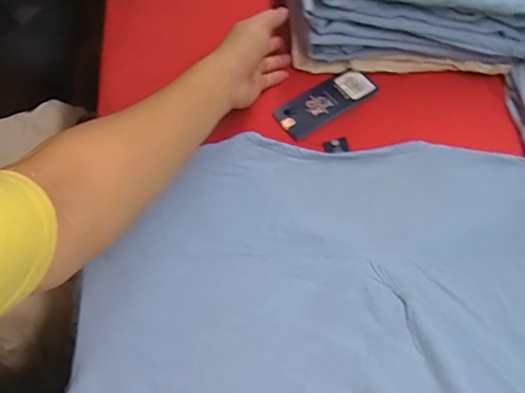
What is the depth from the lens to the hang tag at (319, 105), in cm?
56.4
